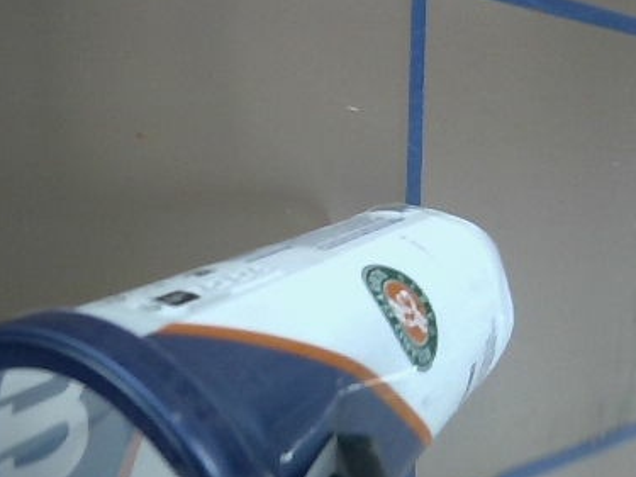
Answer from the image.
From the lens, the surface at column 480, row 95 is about 38cm away.
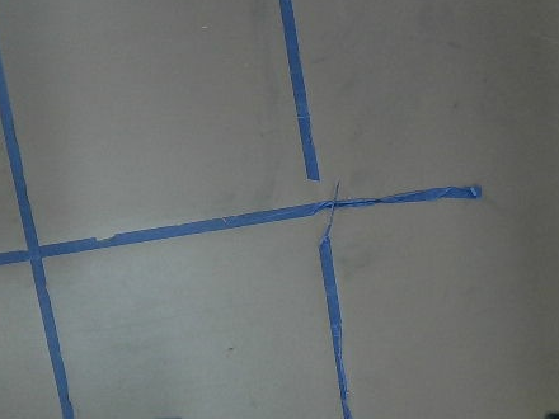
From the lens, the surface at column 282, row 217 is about 50cm away.
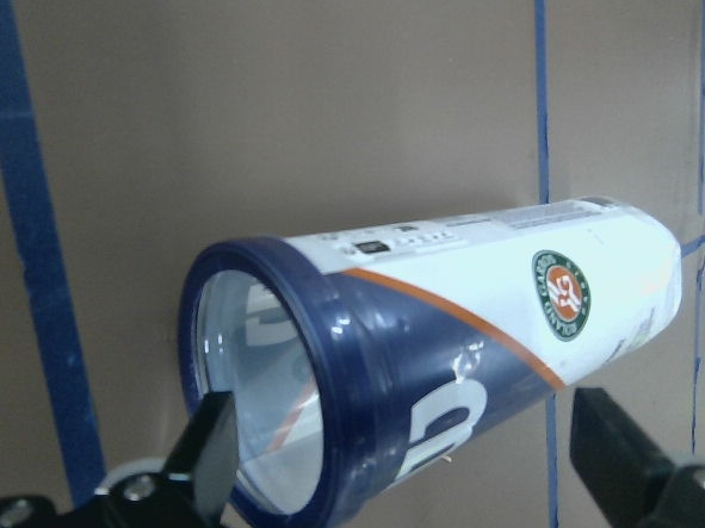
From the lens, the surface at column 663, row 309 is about 23cm away.
